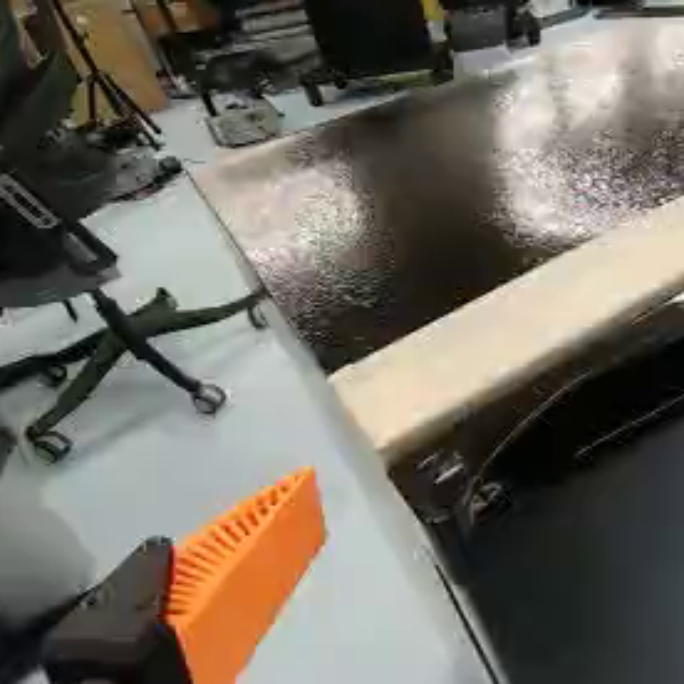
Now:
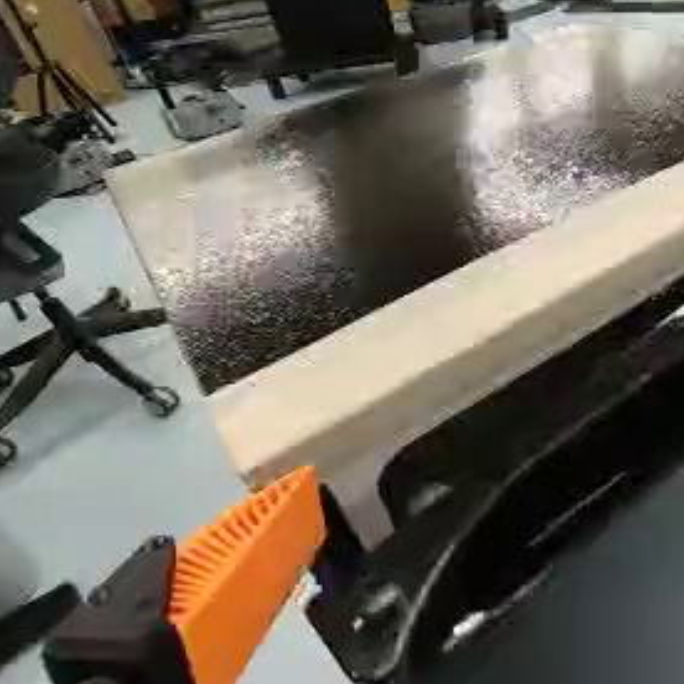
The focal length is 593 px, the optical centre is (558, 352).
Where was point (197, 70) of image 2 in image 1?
[238, 79]
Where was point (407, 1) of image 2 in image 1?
[443, 9]
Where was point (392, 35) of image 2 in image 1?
[428, 43]
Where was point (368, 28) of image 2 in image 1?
[405, 36]
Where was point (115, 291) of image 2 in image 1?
[163, 292]
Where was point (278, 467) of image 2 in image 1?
moved
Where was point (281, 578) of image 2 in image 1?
on the gripper
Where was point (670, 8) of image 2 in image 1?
out of view
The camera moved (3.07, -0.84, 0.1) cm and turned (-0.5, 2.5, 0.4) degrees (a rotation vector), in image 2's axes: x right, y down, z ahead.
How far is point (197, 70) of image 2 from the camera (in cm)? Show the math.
In image 1: (238, 79)
Lens distortion: small
Without the rotation = (238, 79) rotated by (0.5, -2.5, -0.4) degrees = (200, 68)
Shift in x = 200 − 197 = 3 px, too small to triangulate
Depth by eye ≈ 389.1 cm
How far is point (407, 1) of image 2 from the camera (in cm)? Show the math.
In image 1: (443, 9)
Lens distortion: small
Without the rotation = (443, 9) rotated by (0.5, -2.5, -0.4) degrees = (413, 0)
Shift in x = 413 − 407 = 6 px, too small to triangulate
Depth by eye ≈ 409.8 cm
